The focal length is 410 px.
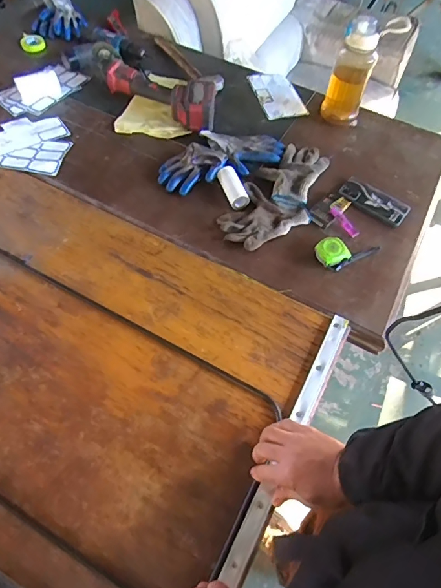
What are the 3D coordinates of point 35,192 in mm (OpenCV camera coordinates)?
(-409, -226, 898)

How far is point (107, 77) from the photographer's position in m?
1.066

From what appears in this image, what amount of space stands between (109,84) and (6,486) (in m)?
0.968

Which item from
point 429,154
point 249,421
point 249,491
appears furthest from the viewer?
point 429,154

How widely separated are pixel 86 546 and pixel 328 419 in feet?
3.359

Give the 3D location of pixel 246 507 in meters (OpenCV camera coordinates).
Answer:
(0.037, 0.312, 0.592)

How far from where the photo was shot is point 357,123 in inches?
42.54

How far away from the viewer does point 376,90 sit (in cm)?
186.7

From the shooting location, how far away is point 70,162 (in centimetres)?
96.4

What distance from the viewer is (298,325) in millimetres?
752

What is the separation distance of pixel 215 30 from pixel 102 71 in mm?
529

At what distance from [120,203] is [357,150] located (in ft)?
1.960

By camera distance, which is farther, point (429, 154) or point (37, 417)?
point (429, 154)

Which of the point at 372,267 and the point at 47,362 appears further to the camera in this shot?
the point at 372,267

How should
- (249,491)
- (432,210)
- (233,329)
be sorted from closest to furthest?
(249,491) < (233,329) < (432,210)

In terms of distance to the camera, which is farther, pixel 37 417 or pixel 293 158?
pixel 293 158

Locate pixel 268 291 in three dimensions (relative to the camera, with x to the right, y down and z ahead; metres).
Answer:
(0.093, -0.006, 0.790)

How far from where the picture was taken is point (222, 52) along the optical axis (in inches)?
56.07

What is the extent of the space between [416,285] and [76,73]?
1.512 meters

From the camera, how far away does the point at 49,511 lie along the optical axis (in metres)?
0.580

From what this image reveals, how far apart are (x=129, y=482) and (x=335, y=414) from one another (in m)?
0.988

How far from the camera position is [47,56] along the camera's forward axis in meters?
1.197

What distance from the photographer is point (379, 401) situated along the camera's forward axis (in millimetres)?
1454
